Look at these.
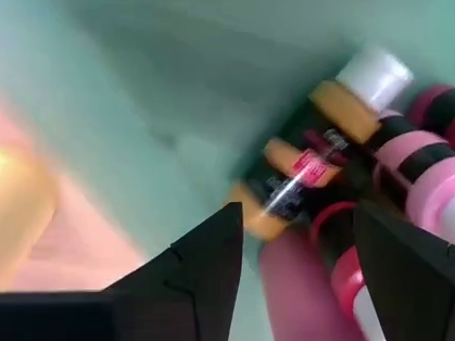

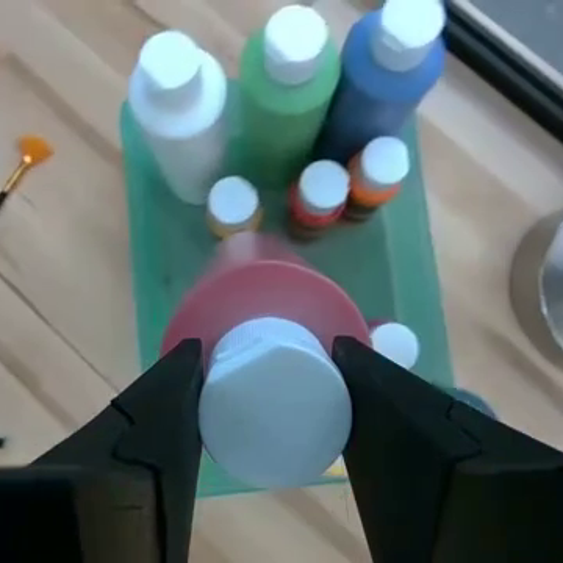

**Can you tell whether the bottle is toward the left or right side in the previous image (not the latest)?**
right

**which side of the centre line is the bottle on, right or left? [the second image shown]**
left

